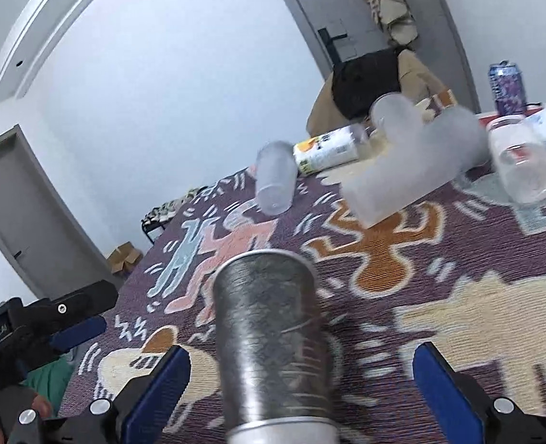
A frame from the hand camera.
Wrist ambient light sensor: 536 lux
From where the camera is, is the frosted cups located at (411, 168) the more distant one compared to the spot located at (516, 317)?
Yes.
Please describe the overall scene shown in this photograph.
The photograph shows a tilted view of a room in which a surface is covered with a dark purple cloth bearing cartoon-like figures. A dark, shiny cylindrical object stands in the foreground between gripper fingers, and several translucent containers and cans lie or stand farther back. Pale walls, grey doors and a chair draped with garments are visible in the background.
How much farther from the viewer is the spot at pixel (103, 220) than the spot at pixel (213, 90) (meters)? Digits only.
0.71
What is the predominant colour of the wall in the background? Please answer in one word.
White
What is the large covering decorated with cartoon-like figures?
A patterned cloth
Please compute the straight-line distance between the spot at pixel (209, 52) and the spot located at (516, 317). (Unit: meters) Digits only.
1.95
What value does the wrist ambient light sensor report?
The wrist ambient light sensor reports 536 lux.
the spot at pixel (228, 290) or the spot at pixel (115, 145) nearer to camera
spot at pixel (228, 290)
